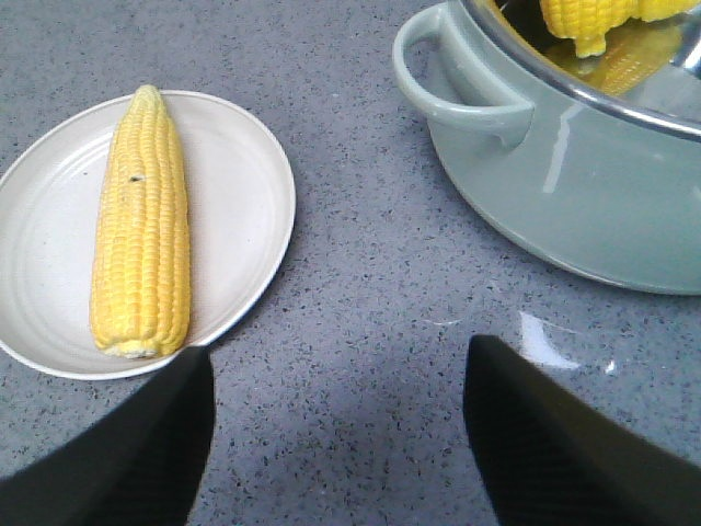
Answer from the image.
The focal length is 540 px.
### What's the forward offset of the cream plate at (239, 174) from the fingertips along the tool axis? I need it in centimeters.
24.8 centimeters

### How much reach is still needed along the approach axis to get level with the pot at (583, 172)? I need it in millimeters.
115 millimeters

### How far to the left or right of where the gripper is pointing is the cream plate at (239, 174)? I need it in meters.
Left: 0.059 meters

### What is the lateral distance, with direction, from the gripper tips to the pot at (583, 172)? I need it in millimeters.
Right: 104 millimeters

